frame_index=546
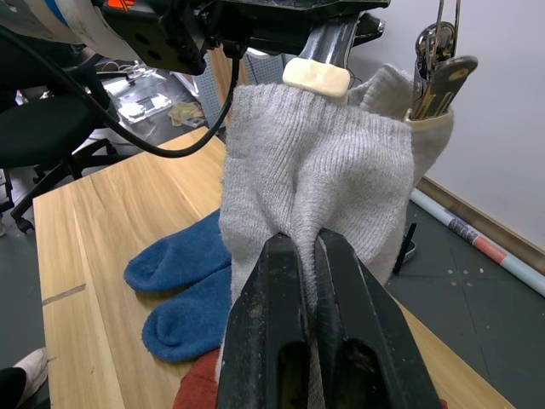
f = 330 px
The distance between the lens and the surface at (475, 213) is 42 inches.
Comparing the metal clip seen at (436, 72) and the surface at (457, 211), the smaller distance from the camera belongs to the metal clip seen at (436, 72).
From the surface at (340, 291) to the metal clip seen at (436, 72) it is 4 inches.
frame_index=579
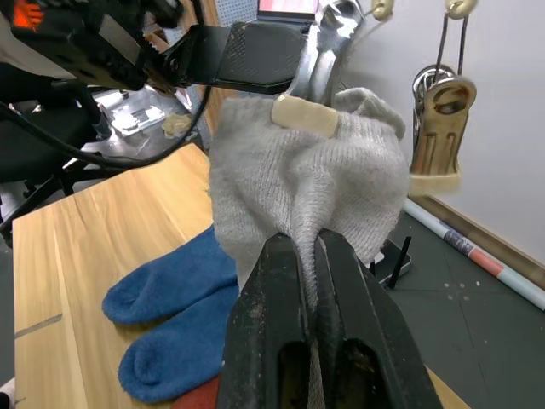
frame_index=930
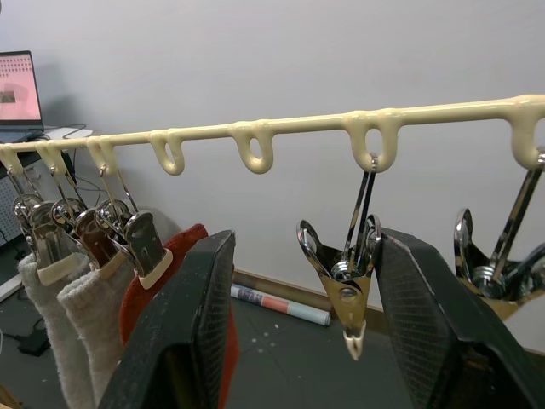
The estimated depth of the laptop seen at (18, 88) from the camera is 39 inches.
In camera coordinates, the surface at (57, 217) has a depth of 7 inches.
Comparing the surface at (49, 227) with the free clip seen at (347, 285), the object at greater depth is the surface at (49, 227).
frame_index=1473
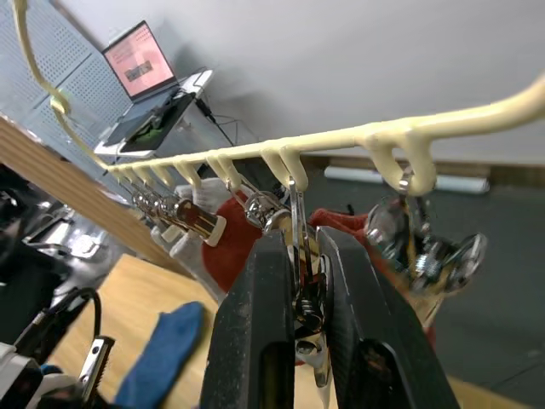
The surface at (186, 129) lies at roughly 48 inches from the camera.
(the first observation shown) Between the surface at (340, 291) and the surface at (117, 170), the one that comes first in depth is the surface at (340, 291).
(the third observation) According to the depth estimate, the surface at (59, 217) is 7 inches from the camera.
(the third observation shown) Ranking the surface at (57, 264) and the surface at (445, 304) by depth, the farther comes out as the surface at (57, 264).
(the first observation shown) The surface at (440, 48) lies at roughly 4 inches from the camera.
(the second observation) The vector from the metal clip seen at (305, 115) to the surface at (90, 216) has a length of 18 inches.
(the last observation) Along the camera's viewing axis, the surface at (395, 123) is 3 inches out.
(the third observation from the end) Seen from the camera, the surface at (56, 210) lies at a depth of 19 inches.
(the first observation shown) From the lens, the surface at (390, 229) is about 4 inches away.
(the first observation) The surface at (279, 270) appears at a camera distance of 3 inches.
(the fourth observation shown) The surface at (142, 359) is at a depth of 17 inches.
